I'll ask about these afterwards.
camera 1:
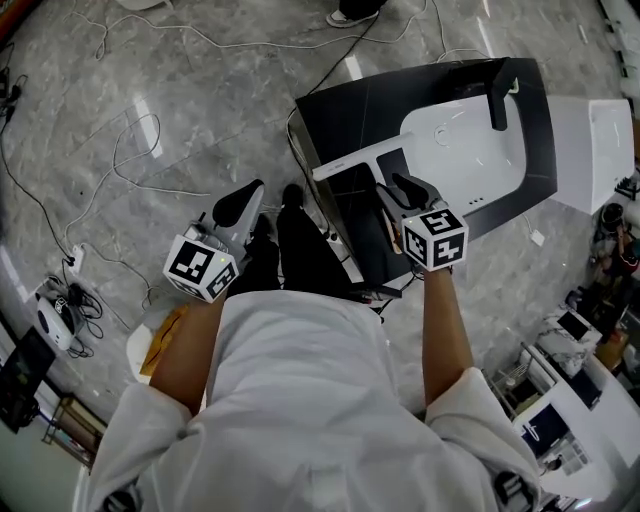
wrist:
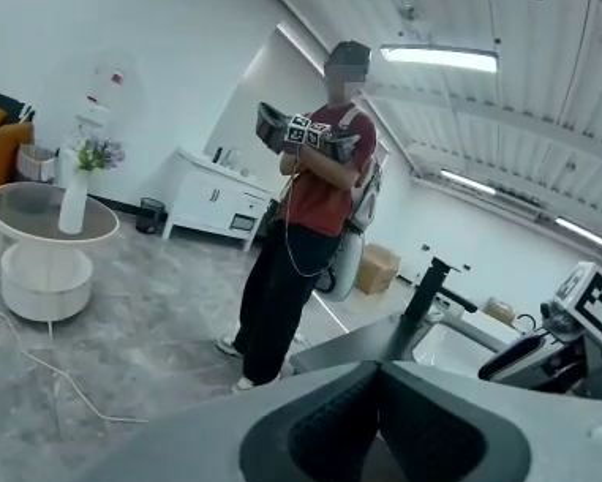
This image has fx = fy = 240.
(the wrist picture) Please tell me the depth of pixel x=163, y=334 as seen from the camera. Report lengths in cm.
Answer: 128 cm
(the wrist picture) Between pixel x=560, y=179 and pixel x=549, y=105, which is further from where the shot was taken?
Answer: pixel x=560, y=179
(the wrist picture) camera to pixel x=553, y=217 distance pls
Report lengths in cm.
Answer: 270 cm
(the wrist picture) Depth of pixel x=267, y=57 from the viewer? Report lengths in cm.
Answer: 255 cm
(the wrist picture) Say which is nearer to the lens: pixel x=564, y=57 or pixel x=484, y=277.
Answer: pixel x=564, y=57
